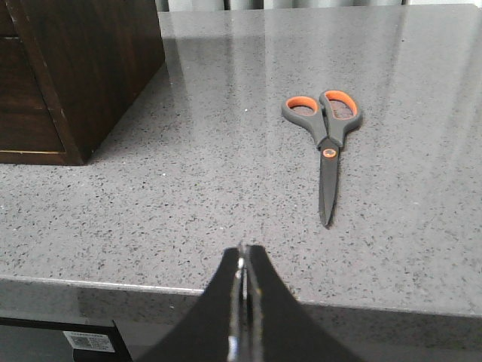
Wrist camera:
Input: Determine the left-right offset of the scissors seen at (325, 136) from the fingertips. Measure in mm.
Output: Roughly 78 millimeters right.
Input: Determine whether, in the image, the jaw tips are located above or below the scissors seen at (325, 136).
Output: The jaw tips appear below the scissors seen at (325, 136) in the image.
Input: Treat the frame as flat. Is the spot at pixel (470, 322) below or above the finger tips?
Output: In the frame, the spot at pixel (470, 322) is below the finger tips.
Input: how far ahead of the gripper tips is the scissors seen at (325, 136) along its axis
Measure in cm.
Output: Something like 23.0 centimeters.
